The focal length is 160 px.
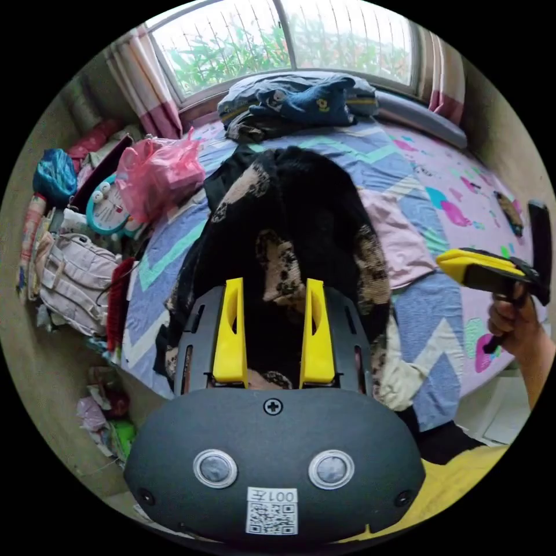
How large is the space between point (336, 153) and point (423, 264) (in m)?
0.554

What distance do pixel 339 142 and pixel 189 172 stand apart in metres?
0.685

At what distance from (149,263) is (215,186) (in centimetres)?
44.5

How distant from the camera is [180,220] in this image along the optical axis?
21.46 inches

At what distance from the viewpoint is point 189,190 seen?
56.4 cm

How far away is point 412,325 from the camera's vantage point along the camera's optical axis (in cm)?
30.1

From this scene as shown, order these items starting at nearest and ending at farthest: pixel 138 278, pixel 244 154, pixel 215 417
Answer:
pixel 215 417 < pixel 244 154 < pixel 138 278

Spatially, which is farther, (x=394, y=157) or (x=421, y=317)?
(x=394, y=157)

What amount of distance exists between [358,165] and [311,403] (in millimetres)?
728

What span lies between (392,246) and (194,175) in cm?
75.3

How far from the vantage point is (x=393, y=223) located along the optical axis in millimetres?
387

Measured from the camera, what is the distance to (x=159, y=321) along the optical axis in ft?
1.365

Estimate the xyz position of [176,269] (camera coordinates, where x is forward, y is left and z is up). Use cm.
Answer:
(46.4, 33.9, 4.2)

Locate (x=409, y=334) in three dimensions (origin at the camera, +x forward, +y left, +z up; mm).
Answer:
(296, -298, -122)

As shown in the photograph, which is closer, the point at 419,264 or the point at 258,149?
the point at 419,264

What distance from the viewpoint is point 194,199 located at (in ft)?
1.877

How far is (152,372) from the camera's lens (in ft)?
1.203

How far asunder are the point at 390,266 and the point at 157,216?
0.930 m

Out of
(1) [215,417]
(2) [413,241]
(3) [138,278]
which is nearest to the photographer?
(1) [215,417]

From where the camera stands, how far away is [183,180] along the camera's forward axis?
51.7cm

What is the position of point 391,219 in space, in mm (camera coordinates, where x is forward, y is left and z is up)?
(391, -324, 184)

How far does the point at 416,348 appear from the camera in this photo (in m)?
0.281

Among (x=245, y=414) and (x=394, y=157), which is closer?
(x=245, y=414)
